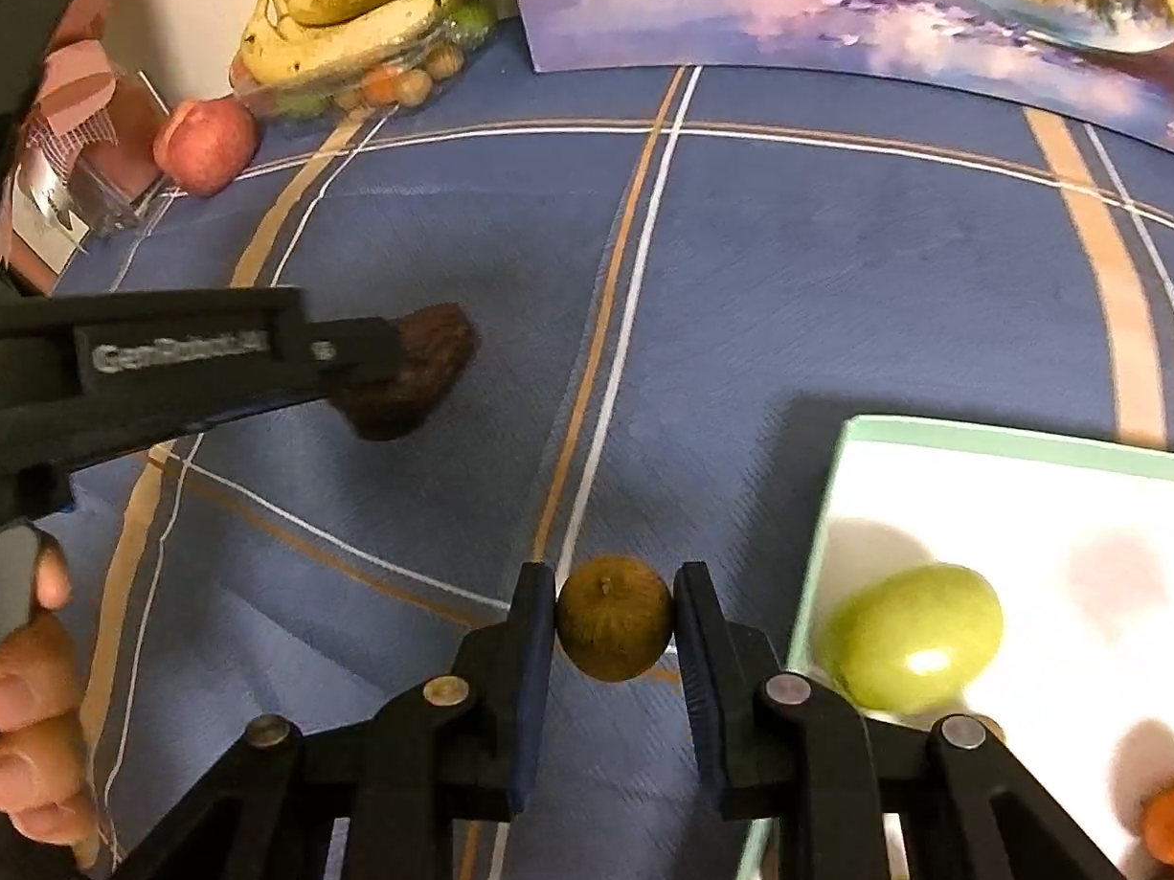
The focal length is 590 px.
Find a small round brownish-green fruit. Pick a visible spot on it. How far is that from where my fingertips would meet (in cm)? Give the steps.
Where the fingertips would meet: pixel (613, 590), depth: about 12.9 cm
Small round brownish-green fruit: pixel (615, 618), depth: about 11.1 cm
Ahead = object depth - fingertip depth = 11.1 - 12.9 = -1.8 cm
Right of the fingertips: about 0.0 cm
Down from the fingertips: about 0.1 cm
Straight-line distance = sqrt(ahead^2 + right^2 + down^2) = sqrt((-1.8)^2 + 0.0^2 + 0.1^2) = 1.8 cm
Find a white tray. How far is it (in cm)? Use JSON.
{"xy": [1090, 538], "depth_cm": 14.3}
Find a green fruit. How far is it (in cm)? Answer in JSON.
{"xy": [915, 637], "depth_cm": 11.9}
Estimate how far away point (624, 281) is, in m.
0.221
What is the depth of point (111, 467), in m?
0.250
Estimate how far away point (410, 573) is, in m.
0.190
